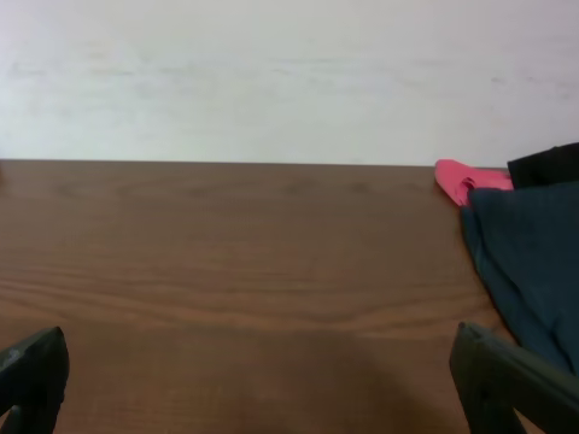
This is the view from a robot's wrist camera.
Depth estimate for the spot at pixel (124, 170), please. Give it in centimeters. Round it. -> 58 cm
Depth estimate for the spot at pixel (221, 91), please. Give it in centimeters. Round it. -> 55 cm
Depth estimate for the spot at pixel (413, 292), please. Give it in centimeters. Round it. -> 37 cm
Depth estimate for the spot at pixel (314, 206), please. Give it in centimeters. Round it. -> 50 cm
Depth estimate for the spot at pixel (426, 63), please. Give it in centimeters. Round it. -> 53 cm
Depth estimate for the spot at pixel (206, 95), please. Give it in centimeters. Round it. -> 55 cm
